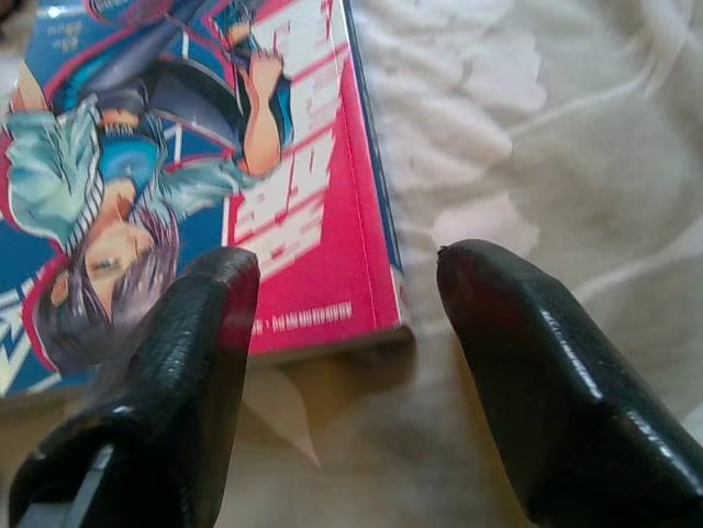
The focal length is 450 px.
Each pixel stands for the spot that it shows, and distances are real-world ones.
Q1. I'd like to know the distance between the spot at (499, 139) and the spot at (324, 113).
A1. 5.7 centimetres

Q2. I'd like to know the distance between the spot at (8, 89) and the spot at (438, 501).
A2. 26.3 centimetres

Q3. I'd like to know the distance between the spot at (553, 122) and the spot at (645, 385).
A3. 9.5 centimetres

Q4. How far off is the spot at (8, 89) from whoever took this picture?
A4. 21.9 centimetres

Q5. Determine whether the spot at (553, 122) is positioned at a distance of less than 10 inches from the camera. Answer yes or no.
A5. yes

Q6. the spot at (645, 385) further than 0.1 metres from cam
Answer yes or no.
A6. no

